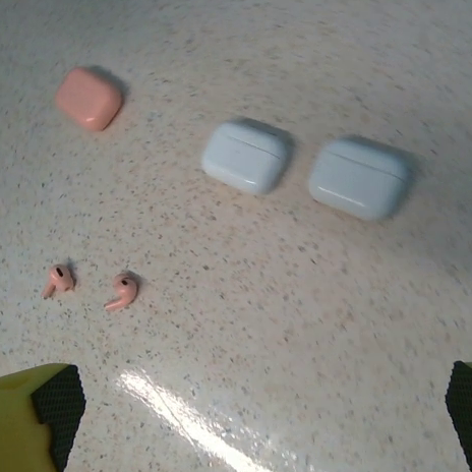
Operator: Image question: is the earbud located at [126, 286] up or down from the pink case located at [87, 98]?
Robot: down
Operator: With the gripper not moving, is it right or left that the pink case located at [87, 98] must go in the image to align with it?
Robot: right
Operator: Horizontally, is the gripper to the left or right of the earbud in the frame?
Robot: right
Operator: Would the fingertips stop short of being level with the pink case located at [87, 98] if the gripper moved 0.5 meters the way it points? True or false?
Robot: False.
